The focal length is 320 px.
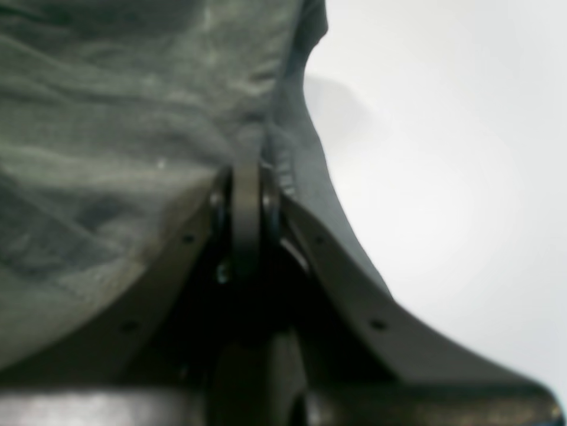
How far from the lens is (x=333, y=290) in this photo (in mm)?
68

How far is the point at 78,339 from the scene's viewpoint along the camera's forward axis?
5.0cm

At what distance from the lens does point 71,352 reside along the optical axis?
47 mm

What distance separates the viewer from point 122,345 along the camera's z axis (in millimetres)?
50

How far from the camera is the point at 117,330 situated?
5.3cm

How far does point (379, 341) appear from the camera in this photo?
0.056 m

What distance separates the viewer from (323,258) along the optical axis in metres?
0.077
